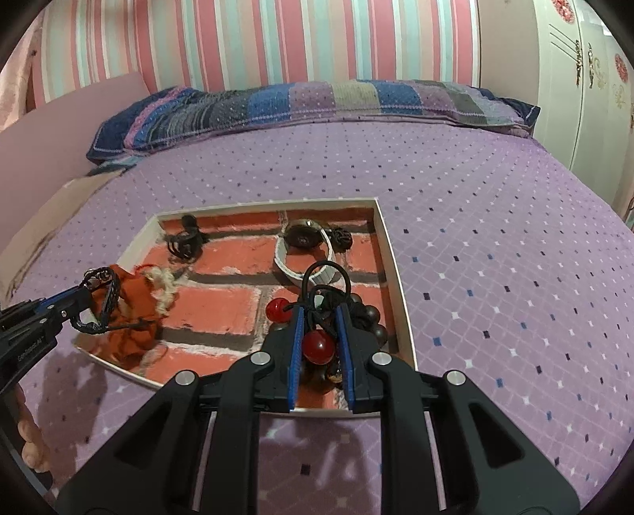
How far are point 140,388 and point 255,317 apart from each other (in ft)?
0.457

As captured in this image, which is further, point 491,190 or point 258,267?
point 491,190

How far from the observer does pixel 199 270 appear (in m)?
0.271

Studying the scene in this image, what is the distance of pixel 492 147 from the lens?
56.6 cm

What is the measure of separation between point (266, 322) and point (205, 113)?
3.144 feet

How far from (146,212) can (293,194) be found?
314 millimetres

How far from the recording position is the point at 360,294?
23.0cm

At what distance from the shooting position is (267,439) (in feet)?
0.441

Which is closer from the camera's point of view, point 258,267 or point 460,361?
point 460,361

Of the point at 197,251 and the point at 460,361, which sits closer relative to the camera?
the point at 460,361

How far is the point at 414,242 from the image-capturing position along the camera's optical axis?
0.279 meters

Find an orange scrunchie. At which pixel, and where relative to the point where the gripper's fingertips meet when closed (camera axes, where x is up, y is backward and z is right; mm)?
(135, 313), offset (-18, -42, -163)

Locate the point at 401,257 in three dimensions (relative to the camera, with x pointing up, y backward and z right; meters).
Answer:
(-0.006, -0.263, 0.096)

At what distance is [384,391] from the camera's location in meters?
0.062

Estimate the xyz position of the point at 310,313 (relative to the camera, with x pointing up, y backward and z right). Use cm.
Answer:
(-3.1, -12.5, -0.3)

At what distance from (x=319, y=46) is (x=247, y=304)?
149.6 centimetres

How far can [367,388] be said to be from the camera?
0.065 m

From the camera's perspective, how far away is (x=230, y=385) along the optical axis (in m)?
0.060
